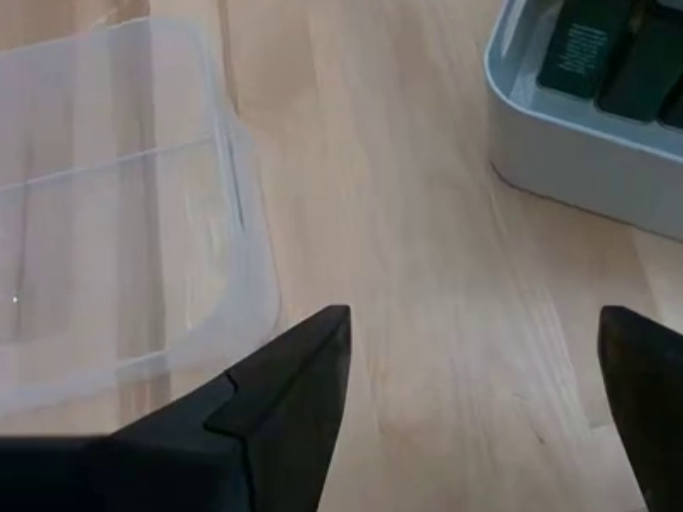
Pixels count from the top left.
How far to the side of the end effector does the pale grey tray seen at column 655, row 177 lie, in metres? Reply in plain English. Roughly 0.082 metres to the right for the pale grey tray.
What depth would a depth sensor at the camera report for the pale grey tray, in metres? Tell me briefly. The depth is 0.219 metres.
